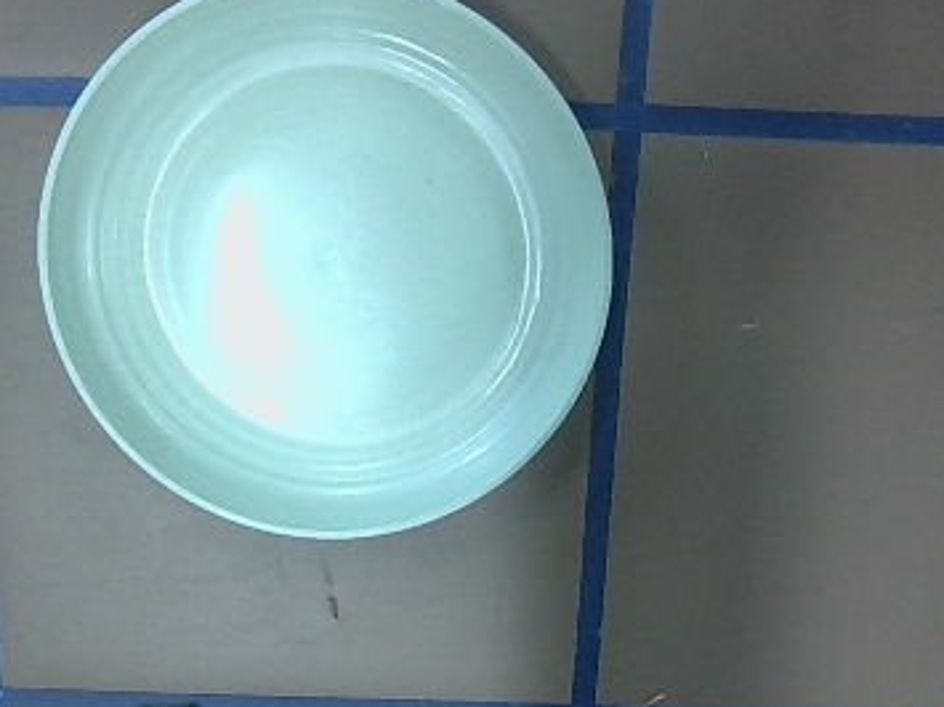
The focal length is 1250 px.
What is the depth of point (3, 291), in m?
0.453
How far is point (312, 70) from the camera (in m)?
0.427
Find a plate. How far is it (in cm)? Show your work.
Position in the image: (325, 245)
Edges: (41, 251), (610, 251)
Size in pixels = 610 - 41 = 569 px
Physical size ≈ 19.5 cm
Distance = focal length * physical size / size in pixels = 1250 * 19.5 / 569 = 42.8 cm
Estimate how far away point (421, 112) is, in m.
0.433
